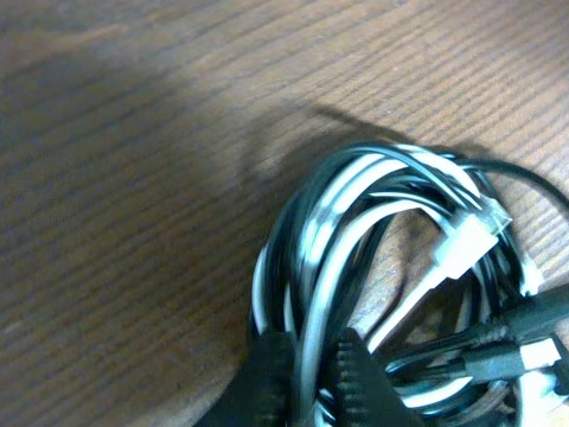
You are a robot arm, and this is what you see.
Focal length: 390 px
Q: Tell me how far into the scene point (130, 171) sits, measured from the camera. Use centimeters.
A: ~10.4 cm
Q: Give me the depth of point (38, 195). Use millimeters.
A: ~98 mm
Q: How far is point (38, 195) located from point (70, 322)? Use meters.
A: ~0.032 m
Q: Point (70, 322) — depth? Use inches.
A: ~3.9 in
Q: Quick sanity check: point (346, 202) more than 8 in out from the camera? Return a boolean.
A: false
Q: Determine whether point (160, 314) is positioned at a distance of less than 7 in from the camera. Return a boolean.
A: true
